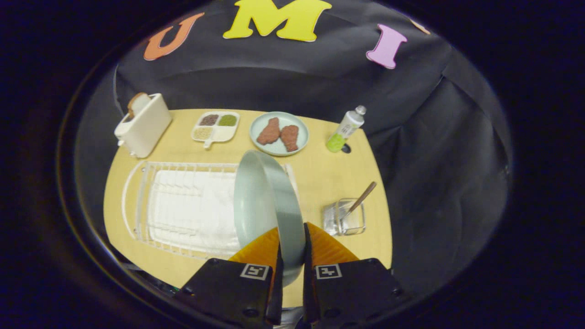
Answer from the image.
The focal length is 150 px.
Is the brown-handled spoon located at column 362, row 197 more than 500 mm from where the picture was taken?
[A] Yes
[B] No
B
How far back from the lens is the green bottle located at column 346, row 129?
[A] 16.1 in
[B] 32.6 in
A
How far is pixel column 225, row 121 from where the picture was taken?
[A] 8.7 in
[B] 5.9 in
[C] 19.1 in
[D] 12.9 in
C
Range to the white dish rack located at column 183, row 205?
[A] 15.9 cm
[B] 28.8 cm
B
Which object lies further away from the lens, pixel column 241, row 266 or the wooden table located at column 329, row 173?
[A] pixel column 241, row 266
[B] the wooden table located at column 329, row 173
B
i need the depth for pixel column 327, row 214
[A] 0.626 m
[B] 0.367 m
B
